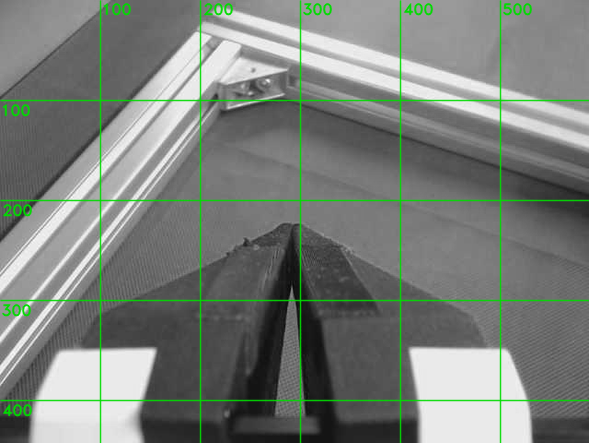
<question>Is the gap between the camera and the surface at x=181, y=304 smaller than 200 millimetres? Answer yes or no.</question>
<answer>Yes</answer>
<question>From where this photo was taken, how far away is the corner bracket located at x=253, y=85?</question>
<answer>331 millimetres</answer>
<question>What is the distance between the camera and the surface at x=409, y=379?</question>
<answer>65 millimetres</answer>
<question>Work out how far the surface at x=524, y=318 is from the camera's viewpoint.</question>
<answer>265 millimetres</answer>
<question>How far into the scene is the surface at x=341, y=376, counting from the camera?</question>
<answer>66 millimetres</answer>
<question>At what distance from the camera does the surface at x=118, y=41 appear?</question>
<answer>375 millimetres</answer>
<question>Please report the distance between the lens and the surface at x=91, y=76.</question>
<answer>352 millimetres</answer>
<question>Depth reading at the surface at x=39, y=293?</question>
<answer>232 millimetres</answer>
